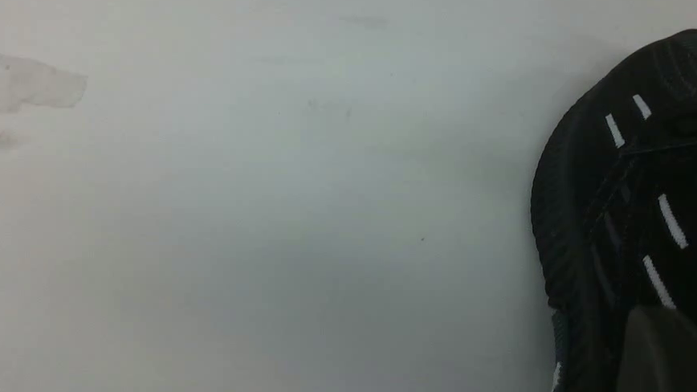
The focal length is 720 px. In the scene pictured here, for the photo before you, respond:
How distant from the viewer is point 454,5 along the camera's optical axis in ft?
1.090

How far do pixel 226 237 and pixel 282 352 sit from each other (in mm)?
42

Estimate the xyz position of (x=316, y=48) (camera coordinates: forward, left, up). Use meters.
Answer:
(0.293, 0.013, 0.060)

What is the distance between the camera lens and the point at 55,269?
213mm

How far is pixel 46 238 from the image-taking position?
8.58 inches

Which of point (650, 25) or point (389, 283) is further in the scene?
point (650, 25)

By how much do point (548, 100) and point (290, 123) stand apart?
0.115m

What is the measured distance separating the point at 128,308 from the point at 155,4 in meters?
0.133

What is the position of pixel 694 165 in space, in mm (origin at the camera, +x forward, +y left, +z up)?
(190, -94, 8)

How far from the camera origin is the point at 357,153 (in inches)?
10.37

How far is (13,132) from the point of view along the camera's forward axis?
0.239 m

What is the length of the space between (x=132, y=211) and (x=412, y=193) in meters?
0.093

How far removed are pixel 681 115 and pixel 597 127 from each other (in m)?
0.042

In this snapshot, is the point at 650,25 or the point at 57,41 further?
the point at 650,25

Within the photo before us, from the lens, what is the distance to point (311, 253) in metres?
0.233

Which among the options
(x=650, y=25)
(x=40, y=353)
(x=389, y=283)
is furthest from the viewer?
(x=650, y=25)

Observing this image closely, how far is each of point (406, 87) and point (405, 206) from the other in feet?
0.199

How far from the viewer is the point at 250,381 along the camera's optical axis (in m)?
0.204

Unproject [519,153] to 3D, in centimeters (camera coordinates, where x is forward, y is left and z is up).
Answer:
(28.1, -6.7, 1.7)

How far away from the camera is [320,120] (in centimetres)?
27.0

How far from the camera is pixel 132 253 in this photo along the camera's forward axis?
8.69 inches

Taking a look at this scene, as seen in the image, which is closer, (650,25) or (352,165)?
(352,165)

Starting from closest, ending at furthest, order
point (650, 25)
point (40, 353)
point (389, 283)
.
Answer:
point (40, 353), point (389, 283), point (650, 25)
